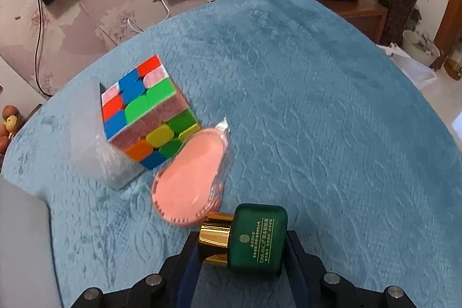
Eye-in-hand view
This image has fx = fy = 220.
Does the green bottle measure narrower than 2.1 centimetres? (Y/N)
N
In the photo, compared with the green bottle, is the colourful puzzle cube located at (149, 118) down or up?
up
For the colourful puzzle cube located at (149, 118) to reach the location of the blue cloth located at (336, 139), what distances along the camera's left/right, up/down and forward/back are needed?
right by 12.7 centimetres, then down by 0.9 centimetres, then forward by 2.4 centimetres
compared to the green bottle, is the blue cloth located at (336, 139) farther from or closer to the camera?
farther
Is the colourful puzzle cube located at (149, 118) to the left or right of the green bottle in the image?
left
